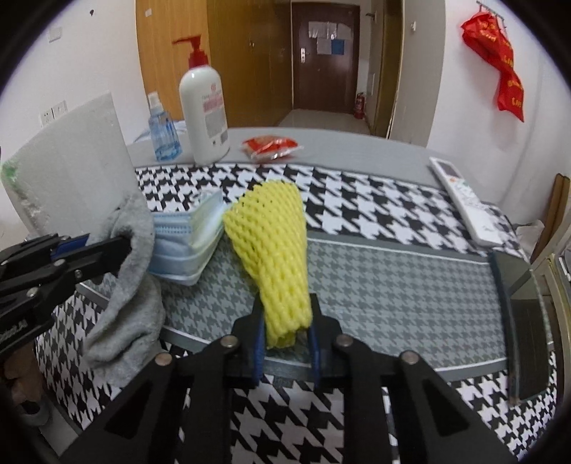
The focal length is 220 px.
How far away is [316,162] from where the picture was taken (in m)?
0.285

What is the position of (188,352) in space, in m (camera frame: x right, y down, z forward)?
(-0.064, 0.073, 0.122)

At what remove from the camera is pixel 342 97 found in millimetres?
2907

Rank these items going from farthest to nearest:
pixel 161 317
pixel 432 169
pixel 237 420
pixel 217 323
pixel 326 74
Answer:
pixel 326 74 > pixel 432 169 > pixel 217 323 > pixel 161 317 > pixel 237 420

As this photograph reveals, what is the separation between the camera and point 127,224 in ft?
0.315

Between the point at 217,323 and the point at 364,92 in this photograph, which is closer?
the point at 217,323

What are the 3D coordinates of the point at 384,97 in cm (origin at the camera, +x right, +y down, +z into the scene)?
(112.3, -165.9, 190.5)

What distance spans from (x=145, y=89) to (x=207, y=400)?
1.818 metres

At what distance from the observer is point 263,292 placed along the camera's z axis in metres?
0.105

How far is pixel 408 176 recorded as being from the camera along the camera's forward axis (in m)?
0.265

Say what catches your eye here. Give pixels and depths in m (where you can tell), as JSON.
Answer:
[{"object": "white remote", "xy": [464, 200], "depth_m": 0.200}, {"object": "dark phone", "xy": [521, 321]}, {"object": "sock", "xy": [131, 286], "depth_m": 0.090}, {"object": "yellow foam net sleeve", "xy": [274, 243]}, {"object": "masks", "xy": [185, 243], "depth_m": 0.123}]

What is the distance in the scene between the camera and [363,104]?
9.045 feet

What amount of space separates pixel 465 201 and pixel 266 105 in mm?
2345

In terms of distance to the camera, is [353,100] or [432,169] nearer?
[432,169]

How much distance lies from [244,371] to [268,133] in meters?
0.396

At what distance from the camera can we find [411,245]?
0.588ft

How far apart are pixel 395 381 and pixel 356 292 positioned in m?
0.092

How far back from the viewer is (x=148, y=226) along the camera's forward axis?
10.2 cm
